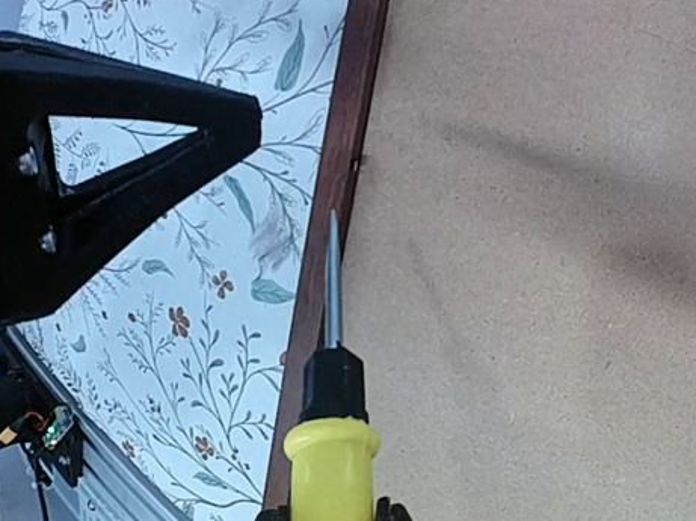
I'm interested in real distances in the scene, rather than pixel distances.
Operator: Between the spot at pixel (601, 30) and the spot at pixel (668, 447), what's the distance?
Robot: Just about 5.6in.
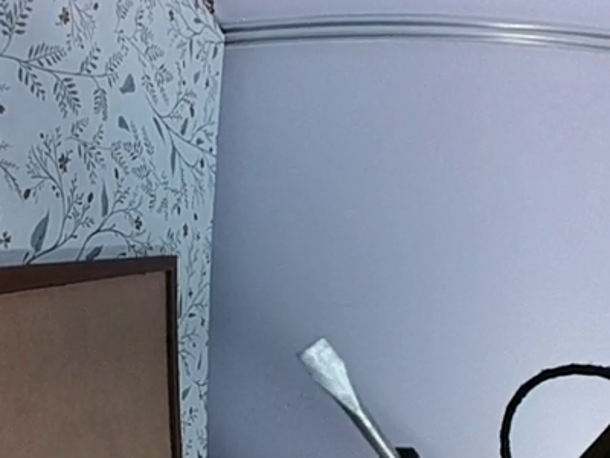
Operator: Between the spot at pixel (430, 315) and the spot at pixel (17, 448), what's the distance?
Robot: Just about 22.4in.
